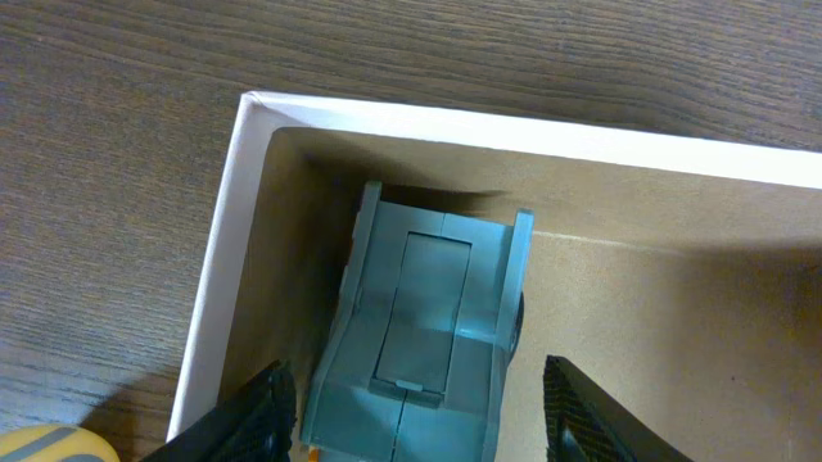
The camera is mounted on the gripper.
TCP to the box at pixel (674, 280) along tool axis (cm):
7
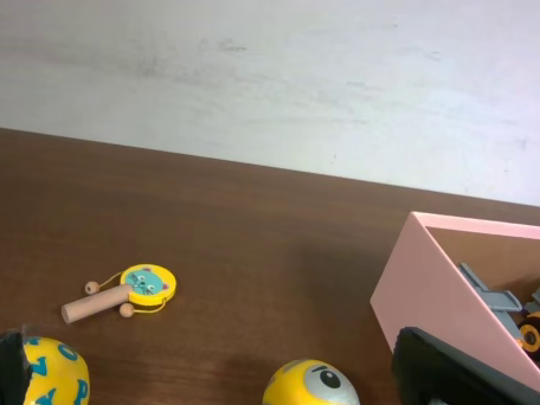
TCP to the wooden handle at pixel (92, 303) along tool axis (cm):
17
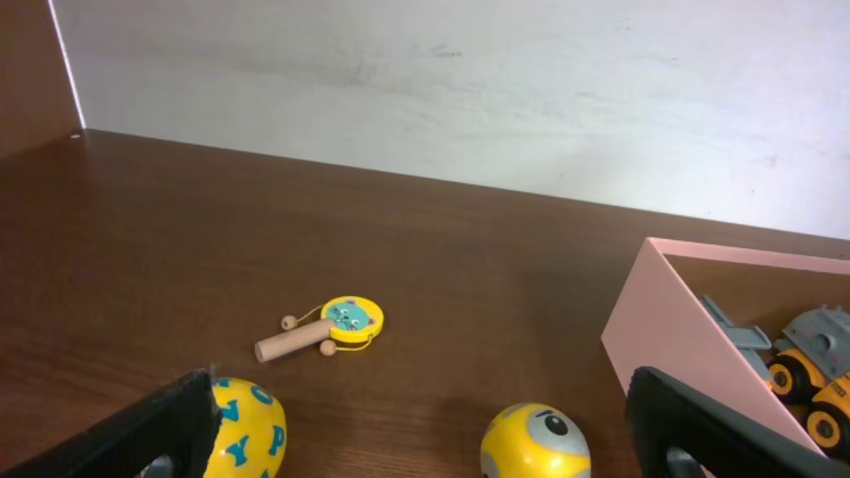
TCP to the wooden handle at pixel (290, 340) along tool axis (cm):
17
